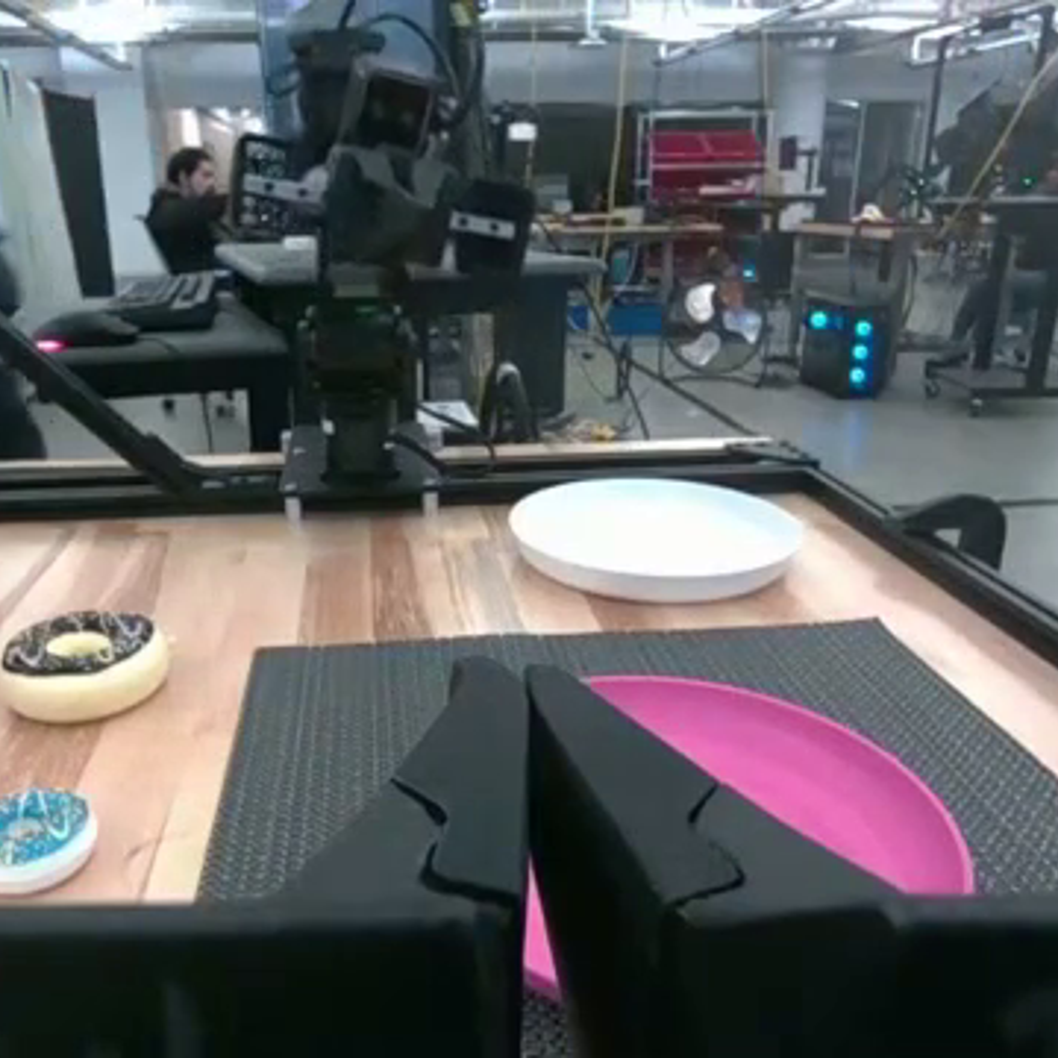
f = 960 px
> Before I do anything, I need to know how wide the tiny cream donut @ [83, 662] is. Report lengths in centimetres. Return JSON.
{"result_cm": 7.6}
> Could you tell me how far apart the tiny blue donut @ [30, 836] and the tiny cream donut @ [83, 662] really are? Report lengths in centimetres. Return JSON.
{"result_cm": 11.8}
